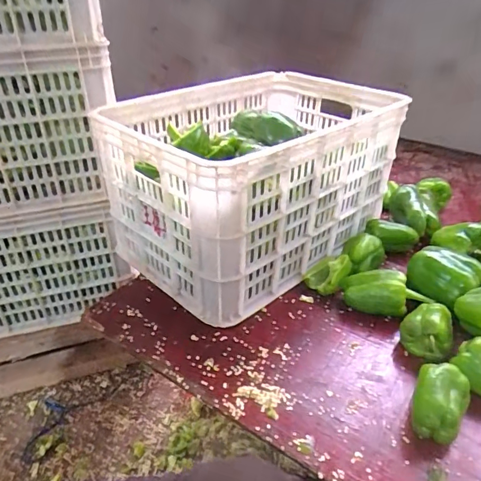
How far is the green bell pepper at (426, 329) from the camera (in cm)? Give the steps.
Edge pixels: (426, 303), (426, 361)
True size ≈ 8.9 cm
Apparent size = 361 − 303 = 58 px
Focal length ≈ 430 px
Distance from the camera = focal length × true size / apparent size = 430 × 8.9 / 58 = 66.0 cm
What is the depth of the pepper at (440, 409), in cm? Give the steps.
Edge pixels: (441, 363), (441, 444)
True size ≈ 10.4 cm
Apparent size = 444 − 363 = 81 px
Distance from the camera = focal length × true size / apparent size = 430 × 10.4 / 81 = 55.2 cm
